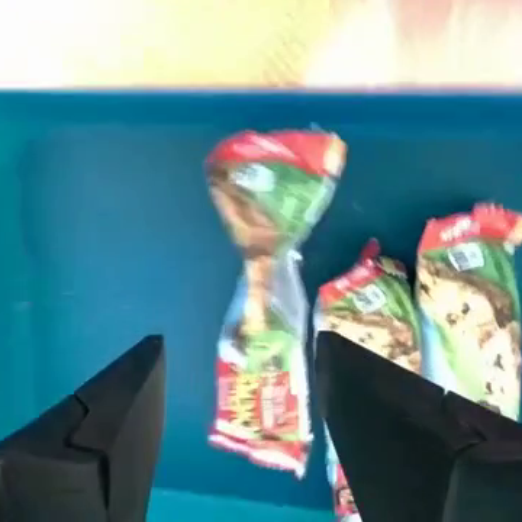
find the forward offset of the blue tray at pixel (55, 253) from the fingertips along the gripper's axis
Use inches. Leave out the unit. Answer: 3.1
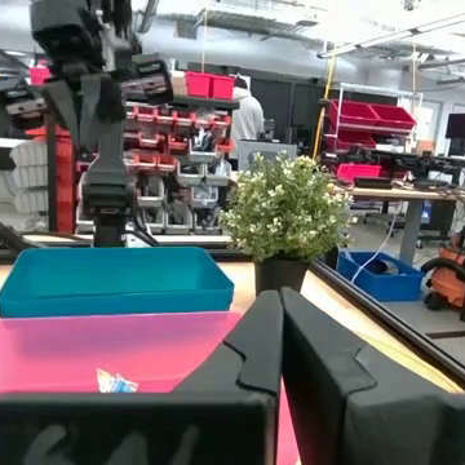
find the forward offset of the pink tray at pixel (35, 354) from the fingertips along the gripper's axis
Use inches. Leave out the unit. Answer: 8.8
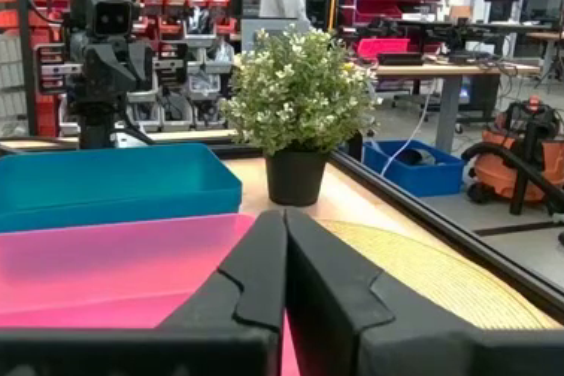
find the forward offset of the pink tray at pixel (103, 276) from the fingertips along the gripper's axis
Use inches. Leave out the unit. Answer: 9.6
